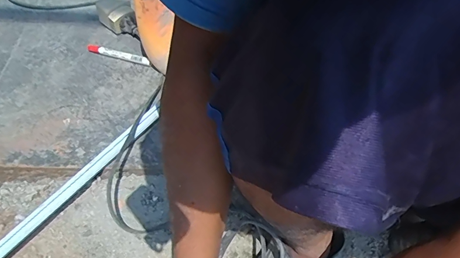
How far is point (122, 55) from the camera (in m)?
0.733
